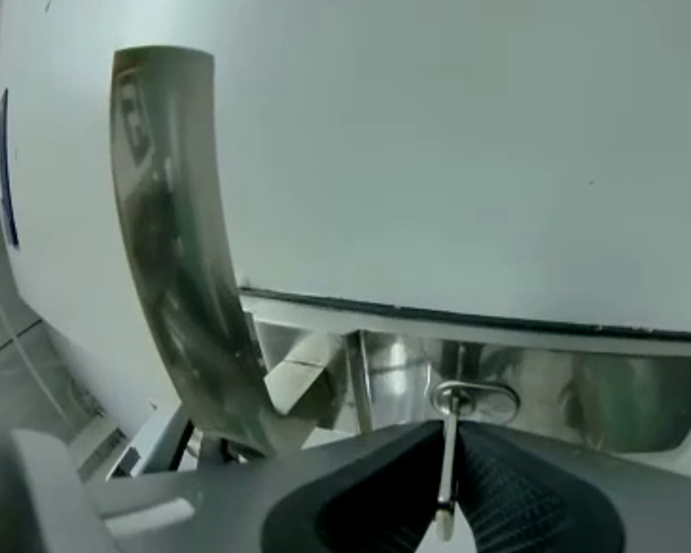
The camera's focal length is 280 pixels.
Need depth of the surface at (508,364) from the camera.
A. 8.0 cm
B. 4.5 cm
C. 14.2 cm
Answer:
C. 14.2 cm
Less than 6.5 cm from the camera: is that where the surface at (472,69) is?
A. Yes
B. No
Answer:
B. No
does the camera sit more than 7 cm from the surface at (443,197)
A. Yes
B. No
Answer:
A. Yes
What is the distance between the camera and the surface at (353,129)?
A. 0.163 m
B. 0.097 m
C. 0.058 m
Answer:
A. 0.163 m
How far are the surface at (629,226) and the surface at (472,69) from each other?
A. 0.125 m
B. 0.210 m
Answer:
A. 0.125 m
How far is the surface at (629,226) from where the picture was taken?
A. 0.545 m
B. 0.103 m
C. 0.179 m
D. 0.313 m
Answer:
B. 0.103 m
